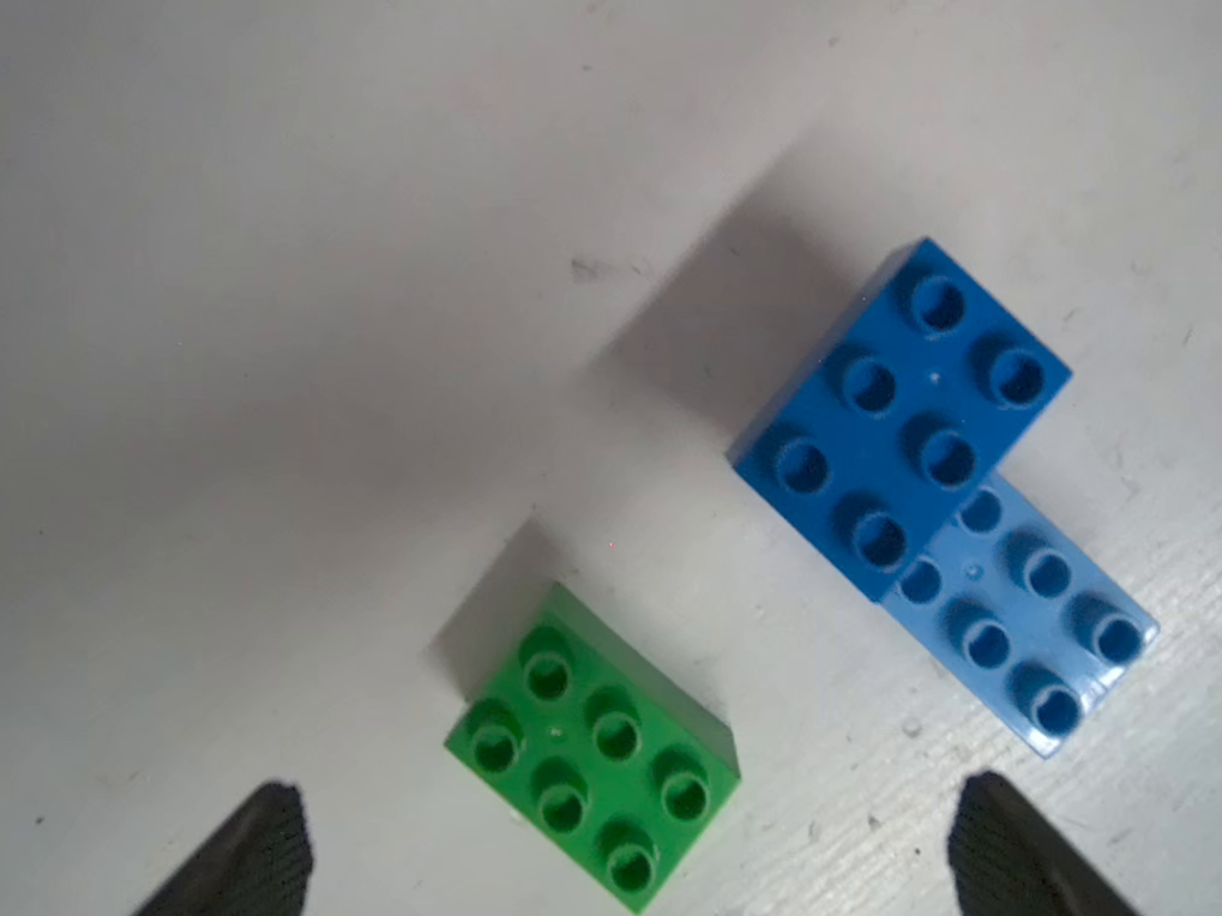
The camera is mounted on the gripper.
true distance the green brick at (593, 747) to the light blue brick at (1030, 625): 0.08 m
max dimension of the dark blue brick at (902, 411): 0.05 m
